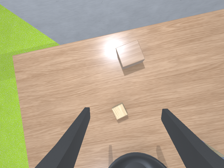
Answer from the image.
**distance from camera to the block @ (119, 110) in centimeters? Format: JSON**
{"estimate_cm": 27.8}

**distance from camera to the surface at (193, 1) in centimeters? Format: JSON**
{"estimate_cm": 49.0}

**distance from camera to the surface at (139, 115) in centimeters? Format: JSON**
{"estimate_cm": 30.1}

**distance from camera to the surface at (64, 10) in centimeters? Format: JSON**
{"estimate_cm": 40.8}

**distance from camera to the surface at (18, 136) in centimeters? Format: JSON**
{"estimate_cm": 97.0}

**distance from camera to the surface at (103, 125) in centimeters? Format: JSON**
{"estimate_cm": 30.8}

